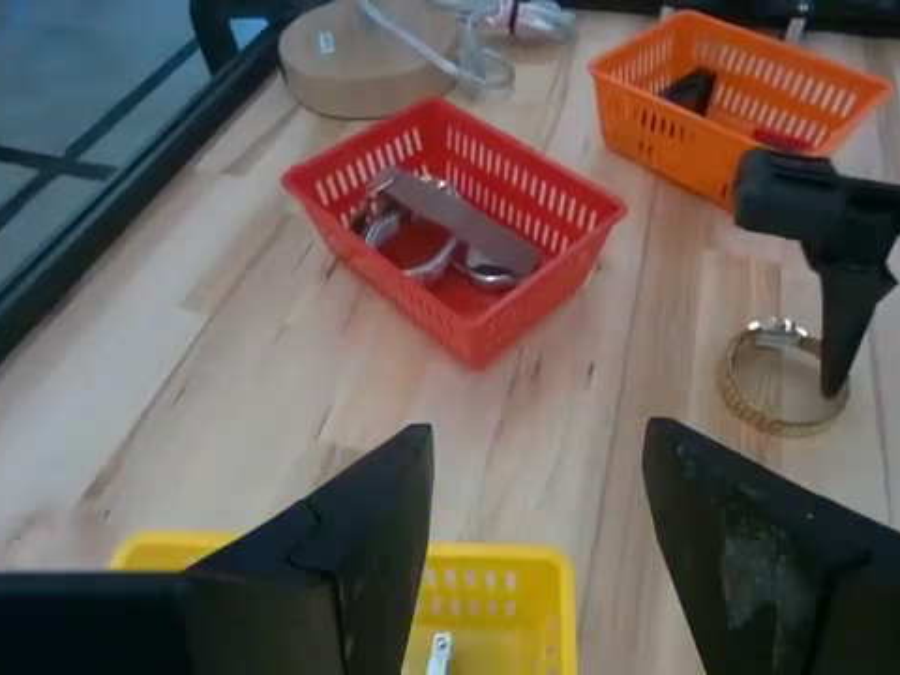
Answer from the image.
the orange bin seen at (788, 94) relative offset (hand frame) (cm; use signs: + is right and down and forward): (+19, -7, +34)
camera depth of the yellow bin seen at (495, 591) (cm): 22
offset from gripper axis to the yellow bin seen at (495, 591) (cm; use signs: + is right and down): (-1, +10)
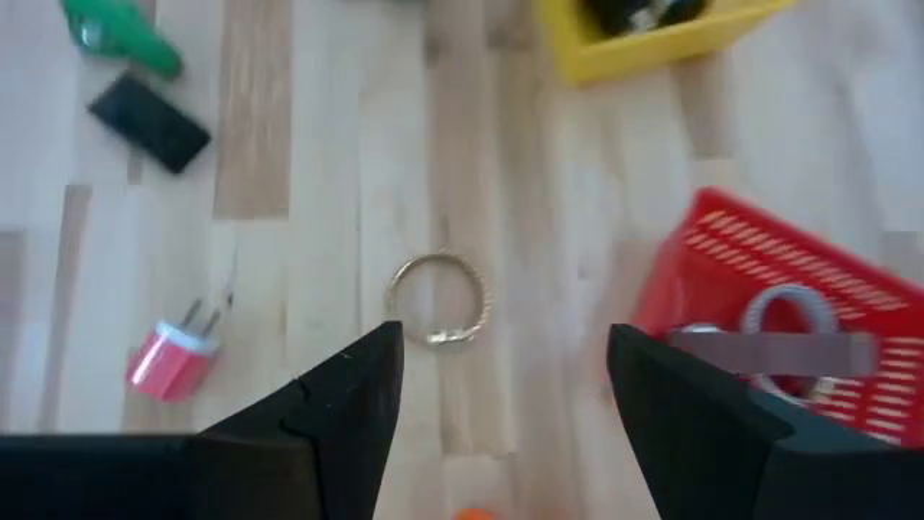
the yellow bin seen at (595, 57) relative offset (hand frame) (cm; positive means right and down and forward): (+7, -7, +21)
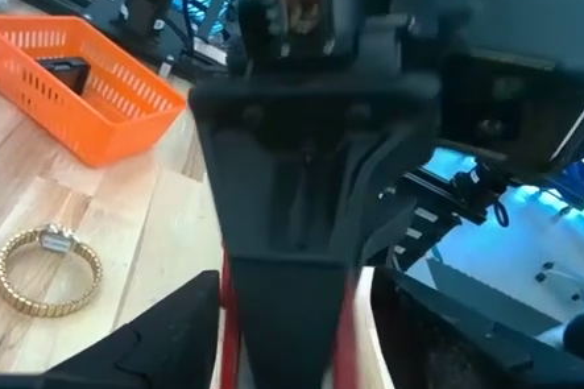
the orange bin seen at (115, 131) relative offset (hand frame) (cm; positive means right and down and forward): (-13, +0, +24)
